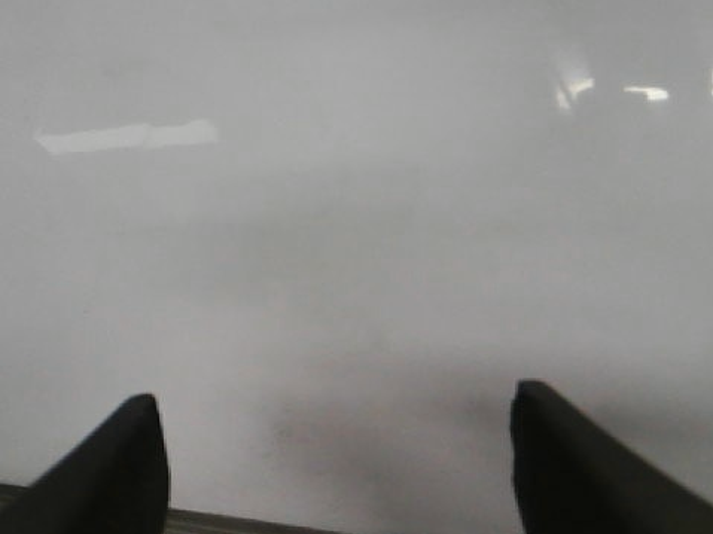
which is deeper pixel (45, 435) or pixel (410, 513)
pixel (45, 435)
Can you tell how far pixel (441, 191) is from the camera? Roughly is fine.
0.17 meters
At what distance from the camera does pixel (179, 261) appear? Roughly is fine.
0.20 meters
